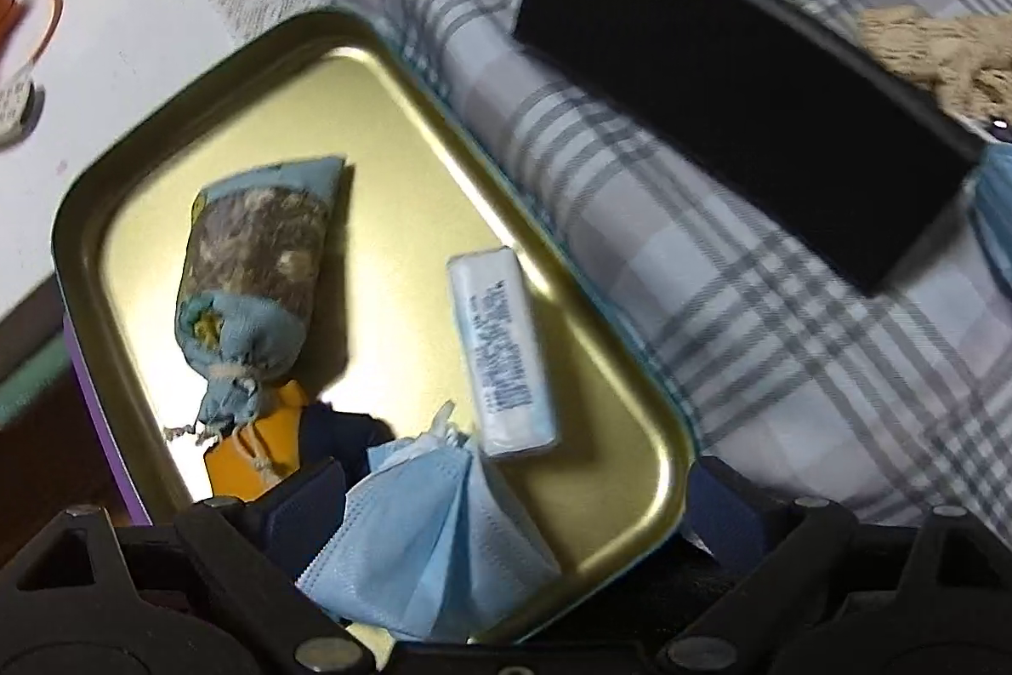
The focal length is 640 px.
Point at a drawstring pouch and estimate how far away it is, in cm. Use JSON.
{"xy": [258, 267], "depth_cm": 24.3}
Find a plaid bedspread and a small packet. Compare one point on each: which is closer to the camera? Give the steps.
Plaid bedspread: pixel (769, 361), depth ≈ 19.7 cm
Small packet: pixel (503, 352), depth ≈ 21.8 cm
Compare the depths: 19.7 < 21.8
Answer: plaid bedspread
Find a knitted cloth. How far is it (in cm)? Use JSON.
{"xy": [973, 63], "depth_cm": 17.6}
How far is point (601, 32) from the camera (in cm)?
20.0
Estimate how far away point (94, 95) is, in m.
0.349
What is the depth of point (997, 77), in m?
0.175
